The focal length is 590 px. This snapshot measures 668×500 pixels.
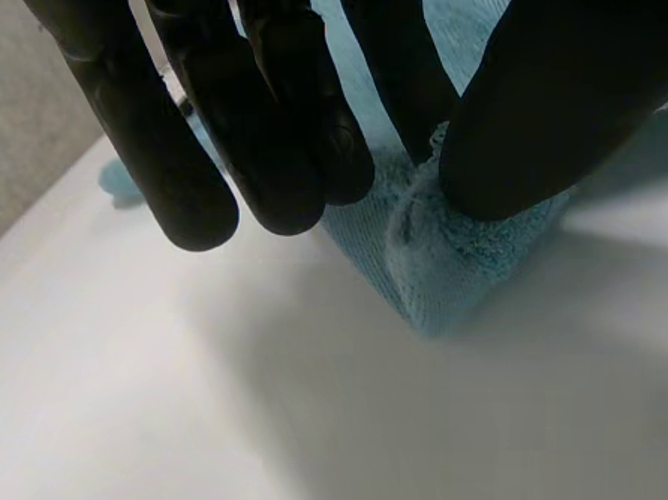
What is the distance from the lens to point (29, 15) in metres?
0.52

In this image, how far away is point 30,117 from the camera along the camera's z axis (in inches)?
21.04

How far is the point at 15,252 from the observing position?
1.507 ft

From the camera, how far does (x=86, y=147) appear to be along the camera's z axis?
562 millimetres
